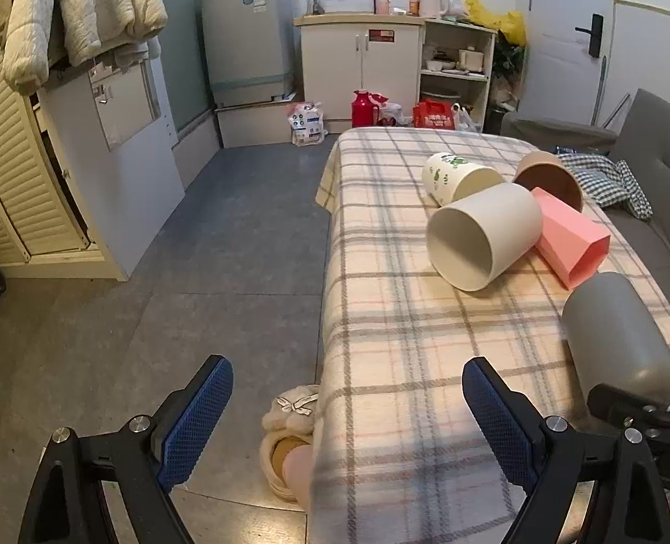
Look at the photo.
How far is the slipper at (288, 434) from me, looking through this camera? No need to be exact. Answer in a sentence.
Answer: The picture puts the slipper at (288, 434) at a depth of 49 cm.
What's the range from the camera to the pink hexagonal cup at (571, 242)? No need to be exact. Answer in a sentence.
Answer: From the viewpoint of this photo, the pink hexagonal cup at (571, 242) is 22 cm away.
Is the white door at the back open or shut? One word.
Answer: Shut
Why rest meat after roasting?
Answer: To help it keep its juices
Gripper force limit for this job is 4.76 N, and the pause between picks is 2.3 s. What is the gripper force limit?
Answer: The gripper force limit is 4.76 N.
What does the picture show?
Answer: Two grippers face a table with a plaid cloth and several cups lying on their sides, in a room with cabinets and a grey sofa.
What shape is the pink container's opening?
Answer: Roughly hexagonal
